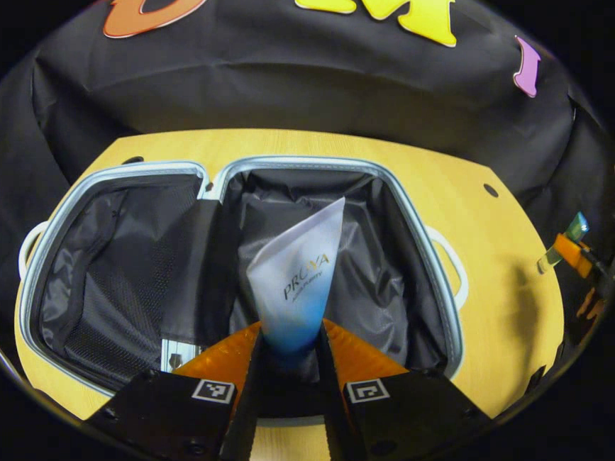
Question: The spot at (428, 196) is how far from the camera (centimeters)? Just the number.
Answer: 37.6

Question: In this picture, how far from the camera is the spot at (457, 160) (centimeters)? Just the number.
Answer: 49.7

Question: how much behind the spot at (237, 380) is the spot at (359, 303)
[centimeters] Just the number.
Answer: 15.3

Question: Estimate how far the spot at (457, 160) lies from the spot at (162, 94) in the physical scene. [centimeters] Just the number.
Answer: 74.3

